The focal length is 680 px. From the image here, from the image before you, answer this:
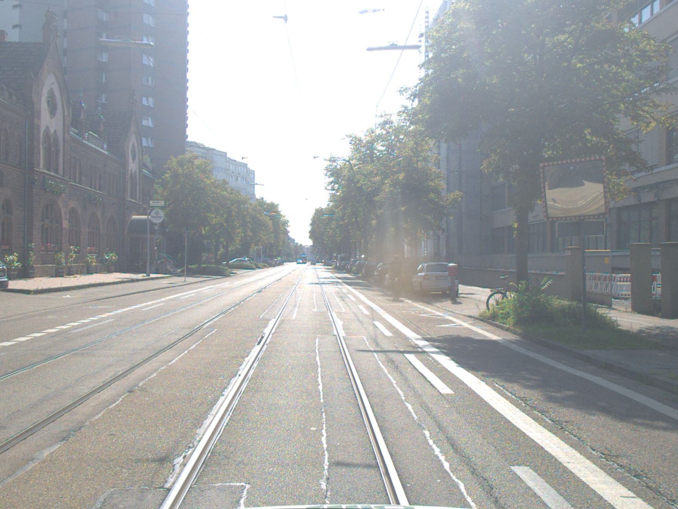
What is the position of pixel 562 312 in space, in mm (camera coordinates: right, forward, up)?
(5006, 15474, -1242)

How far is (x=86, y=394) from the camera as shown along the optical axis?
764cm

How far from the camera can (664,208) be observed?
120ft

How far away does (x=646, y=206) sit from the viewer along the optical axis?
39.3m

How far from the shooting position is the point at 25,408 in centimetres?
697

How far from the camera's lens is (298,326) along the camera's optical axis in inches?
608

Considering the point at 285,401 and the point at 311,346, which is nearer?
the point at 285,401

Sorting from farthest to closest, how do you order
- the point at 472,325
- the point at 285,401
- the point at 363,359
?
the point at 472,325 → the point at 363,359 → the point at 285,401

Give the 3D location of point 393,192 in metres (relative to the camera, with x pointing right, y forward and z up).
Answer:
(2.88, 36.45, 3.15)

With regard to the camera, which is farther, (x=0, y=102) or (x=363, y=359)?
(x=0, y=102)

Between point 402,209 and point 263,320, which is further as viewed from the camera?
point 402,209

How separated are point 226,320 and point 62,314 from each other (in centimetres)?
502

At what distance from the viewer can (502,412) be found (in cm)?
710

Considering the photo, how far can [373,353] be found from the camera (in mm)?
11389

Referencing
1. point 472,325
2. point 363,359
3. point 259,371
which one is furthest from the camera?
point 472,325

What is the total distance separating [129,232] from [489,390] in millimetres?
47301

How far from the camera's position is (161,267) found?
172 ft

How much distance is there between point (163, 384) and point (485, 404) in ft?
12.5

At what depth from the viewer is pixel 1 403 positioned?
23.1 ft

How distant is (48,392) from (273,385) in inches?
101

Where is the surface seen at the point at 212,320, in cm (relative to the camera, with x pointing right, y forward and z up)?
(-314, 1688, -156)

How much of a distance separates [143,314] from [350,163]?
3921 cm

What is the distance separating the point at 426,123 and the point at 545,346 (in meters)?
6.68
